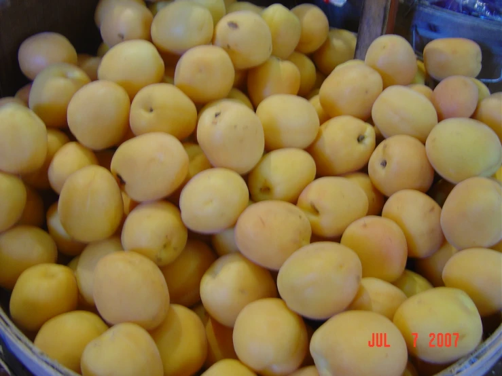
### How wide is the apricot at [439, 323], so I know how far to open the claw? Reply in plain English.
4 centimetres or so.

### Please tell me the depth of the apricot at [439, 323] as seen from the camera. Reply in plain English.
Approximately 37 centimetres.

